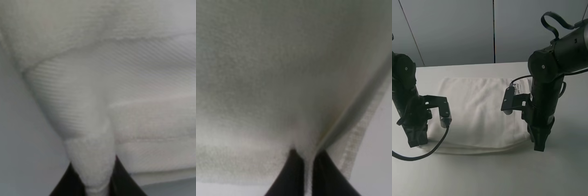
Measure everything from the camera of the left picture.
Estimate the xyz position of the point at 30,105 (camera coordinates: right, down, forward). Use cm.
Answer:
(-4.0, 0.4, 14.6)

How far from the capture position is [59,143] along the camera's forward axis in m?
0.156

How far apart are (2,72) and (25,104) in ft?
0.074

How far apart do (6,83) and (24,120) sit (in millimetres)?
25

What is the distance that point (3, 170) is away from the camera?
0.556 feet

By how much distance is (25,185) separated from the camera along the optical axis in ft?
0.569

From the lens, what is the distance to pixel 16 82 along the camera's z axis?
0.458 feet

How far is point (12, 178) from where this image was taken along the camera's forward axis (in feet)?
0.564

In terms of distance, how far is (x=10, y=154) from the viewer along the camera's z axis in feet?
0.536

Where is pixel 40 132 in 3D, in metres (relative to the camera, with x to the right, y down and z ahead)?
(-0.036, 0.022, 0.154)

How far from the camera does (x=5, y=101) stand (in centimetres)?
14.5

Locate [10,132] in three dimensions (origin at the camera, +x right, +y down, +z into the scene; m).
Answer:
(-0.055, 0.022, 0.155)

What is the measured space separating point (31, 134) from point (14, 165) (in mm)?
30

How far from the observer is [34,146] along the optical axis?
159mm

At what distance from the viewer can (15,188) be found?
0.175 metres
